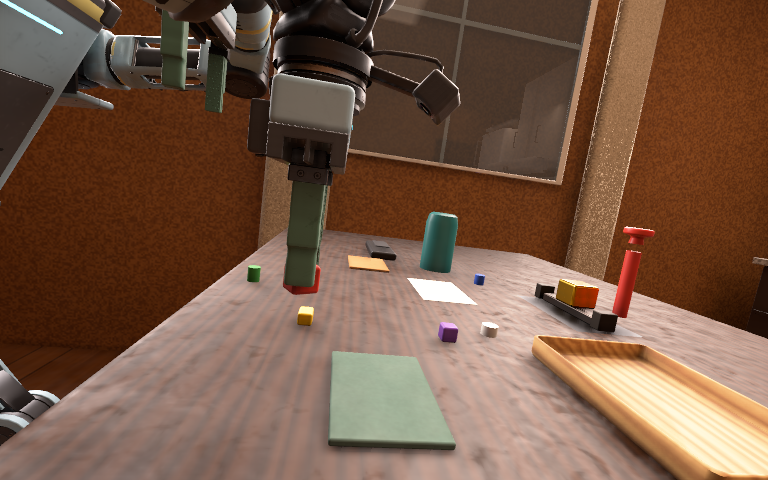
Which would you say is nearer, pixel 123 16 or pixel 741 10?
pixel 123 16

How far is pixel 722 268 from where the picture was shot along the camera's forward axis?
2.123 metres

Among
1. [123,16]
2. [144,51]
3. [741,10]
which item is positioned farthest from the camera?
[741,10]

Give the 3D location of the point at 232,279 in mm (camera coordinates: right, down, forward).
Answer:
(-248, 65, 573)

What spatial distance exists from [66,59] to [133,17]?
133.1cm

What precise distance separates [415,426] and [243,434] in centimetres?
12.0

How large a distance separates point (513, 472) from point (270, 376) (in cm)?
20.4

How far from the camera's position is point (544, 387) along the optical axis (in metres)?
0.357

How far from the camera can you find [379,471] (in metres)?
0.219

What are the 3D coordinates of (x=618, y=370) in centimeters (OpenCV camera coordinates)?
(27.9, 15.5, 41.5)

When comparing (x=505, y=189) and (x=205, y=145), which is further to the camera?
(x=505, y=189)

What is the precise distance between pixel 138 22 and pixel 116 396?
1.909m

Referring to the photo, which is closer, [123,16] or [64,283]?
[123,16]

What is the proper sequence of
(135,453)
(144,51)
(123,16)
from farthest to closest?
(123,16), (144,51), (135,453)

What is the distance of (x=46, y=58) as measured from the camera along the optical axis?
21.23 inches

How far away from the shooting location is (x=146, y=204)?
5.454 feet

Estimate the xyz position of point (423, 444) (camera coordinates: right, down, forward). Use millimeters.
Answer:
(27, 142, 242)

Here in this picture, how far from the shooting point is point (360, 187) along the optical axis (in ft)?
5.833

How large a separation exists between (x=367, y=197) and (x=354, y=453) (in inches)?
63.01

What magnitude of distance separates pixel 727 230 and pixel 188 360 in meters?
2.854

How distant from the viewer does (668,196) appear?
2006 mm

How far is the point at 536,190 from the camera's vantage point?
1.899 meters

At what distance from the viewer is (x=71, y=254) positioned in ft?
5.422
